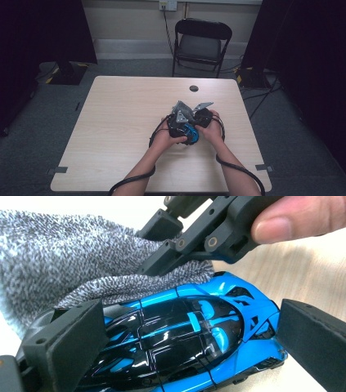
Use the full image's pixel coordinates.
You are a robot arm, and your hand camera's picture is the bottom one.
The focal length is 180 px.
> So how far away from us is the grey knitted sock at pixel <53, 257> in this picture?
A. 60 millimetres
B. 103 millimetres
B. 103 millimetres
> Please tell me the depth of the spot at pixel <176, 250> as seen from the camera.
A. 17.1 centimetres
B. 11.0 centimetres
B. 11.0 centimetres
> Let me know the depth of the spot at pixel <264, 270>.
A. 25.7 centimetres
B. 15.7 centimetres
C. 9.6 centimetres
B. 15.7 centimetres
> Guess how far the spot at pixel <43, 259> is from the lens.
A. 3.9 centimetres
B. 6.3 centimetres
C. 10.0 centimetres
C. 10.0 centimetres
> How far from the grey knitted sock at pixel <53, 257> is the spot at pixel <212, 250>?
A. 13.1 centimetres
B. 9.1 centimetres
B. 9.1 centimetres
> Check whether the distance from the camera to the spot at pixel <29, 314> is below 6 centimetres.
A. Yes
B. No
B. No
